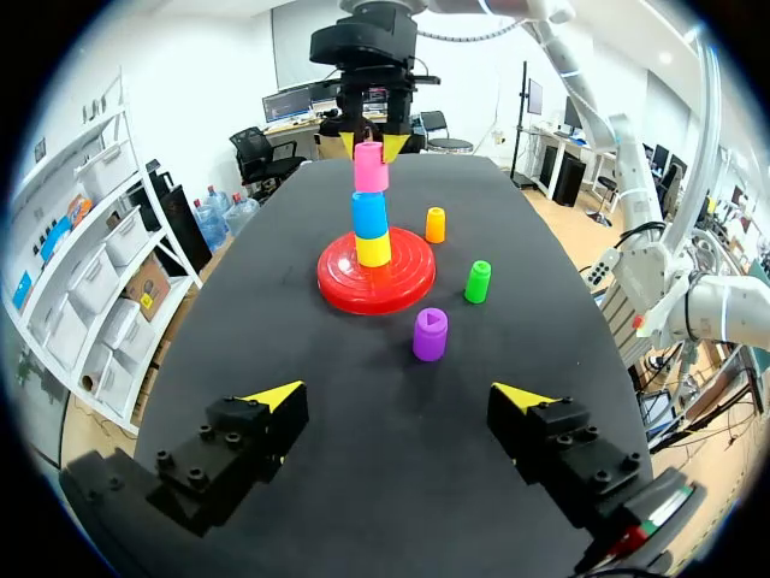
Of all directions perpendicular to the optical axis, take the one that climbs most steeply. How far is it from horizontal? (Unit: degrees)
About 45 degrees.

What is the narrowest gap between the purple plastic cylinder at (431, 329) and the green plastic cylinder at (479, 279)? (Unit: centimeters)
About 7.6 cm.

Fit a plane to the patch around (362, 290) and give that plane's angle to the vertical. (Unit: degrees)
About 83 degrees.

